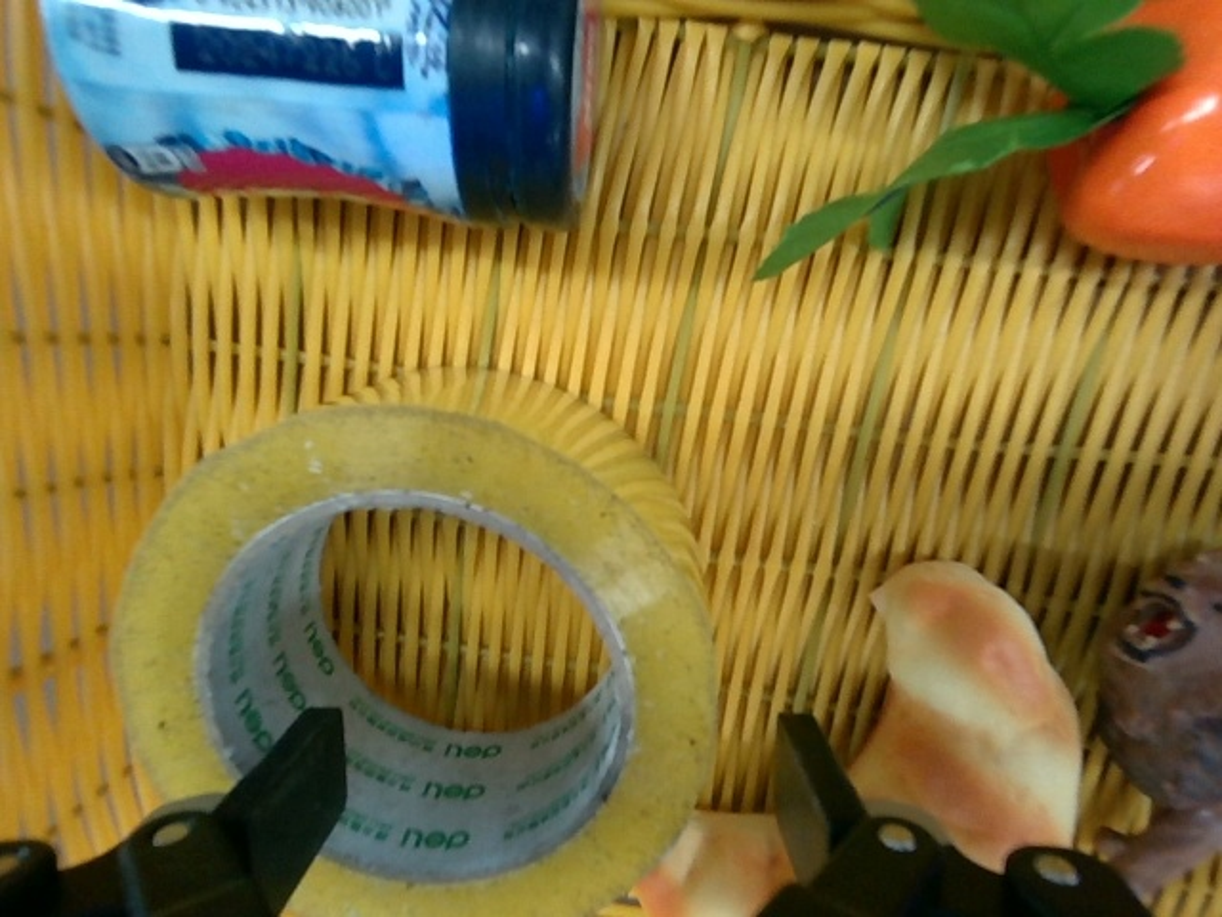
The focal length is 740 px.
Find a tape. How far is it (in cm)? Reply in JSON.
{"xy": [541, 820], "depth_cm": 15.2}
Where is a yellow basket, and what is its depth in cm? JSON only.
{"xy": [986, 396], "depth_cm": 16.2}
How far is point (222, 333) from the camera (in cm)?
17.0
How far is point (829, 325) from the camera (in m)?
0.160
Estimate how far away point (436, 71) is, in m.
0.109
